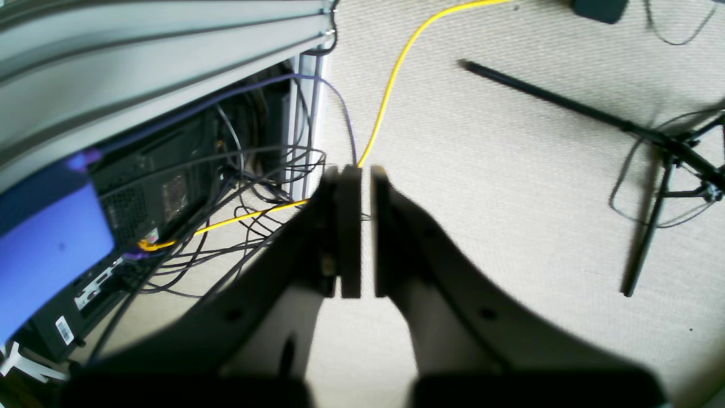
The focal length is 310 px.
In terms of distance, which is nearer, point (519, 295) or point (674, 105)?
point (674, 105)

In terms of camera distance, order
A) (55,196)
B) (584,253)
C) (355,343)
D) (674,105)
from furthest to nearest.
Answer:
(355,343), (584,253), (674,105), (55,196)

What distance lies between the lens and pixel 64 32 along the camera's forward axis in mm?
141

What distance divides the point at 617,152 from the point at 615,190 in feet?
0.296

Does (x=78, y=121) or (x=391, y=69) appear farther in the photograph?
(x=391, y=69)

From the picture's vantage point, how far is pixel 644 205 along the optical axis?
2.171 ft

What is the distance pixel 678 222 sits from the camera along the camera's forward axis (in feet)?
2.211

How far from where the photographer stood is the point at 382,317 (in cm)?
100.8

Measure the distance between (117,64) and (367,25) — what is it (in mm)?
471

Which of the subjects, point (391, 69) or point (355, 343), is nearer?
point (391, 69)

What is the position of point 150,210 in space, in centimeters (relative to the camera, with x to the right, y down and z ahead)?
(-33.6, 1.0, 48.9)

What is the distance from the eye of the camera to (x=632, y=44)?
0.508 metres

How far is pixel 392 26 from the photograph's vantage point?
54.1 centimetres

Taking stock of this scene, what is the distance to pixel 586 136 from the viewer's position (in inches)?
23.63

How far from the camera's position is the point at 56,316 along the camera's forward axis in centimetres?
37.3

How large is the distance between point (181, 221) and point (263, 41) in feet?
1.352

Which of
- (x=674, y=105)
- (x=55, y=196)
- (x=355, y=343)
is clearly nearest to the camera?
(x=55, y=196)

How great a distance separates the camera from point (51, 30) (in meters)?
0.136

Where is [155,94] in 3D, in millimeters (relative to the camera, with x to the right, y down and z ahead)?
(-131, -69, 195)

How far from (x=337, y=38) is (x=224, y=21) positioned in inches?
13.00

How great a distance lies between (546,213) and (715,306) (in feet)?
1.843

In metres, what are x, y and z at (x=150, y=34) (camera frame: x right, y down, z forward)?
(-0.129, -0.103, 0.187)

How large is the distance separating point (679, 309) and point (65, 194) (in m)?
1.215
